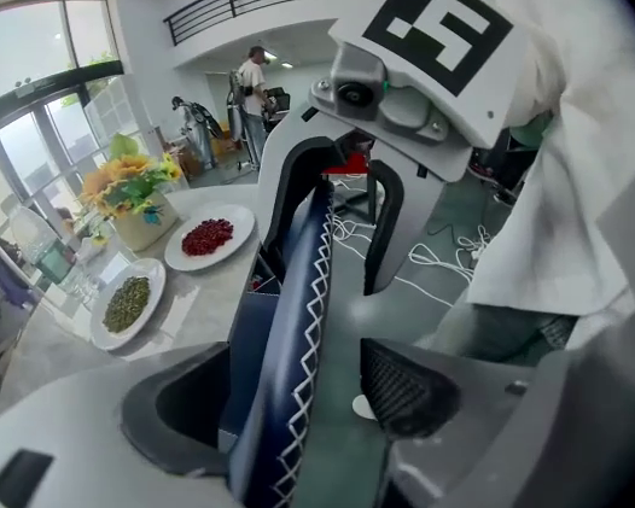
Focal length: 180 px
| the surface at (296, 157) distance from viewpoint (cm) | 12 |
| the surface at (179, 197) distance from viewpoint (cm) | 41 |
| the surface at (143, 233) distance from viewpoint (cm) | 24 |
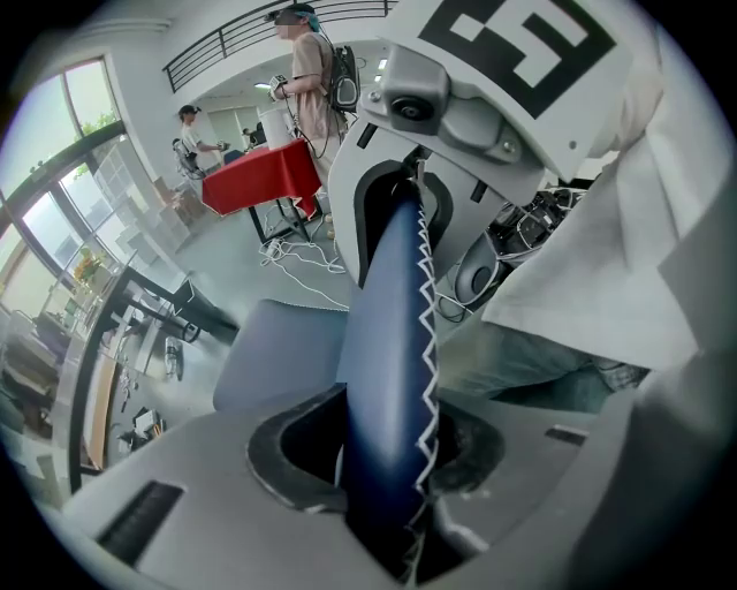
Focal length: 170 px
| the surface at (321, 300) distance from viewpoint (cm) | 110 |
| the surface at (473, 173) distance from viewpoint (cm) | 8 |
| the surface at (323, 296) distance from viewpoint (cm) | 111 |
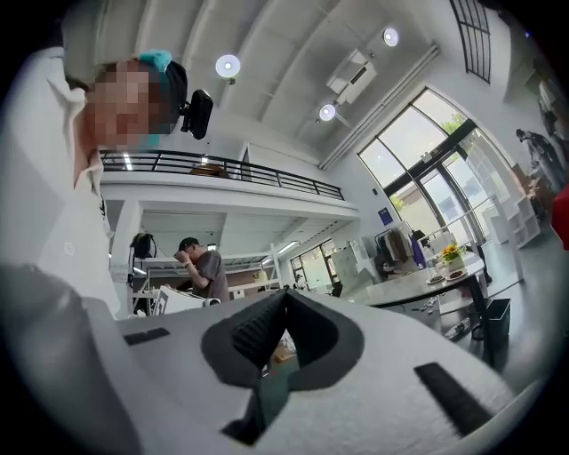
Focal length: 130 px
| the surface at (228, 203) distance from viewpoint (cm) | 200 |
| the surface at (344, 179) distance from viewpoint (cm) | 472 |
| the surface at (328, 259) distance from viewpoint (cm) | 542 |
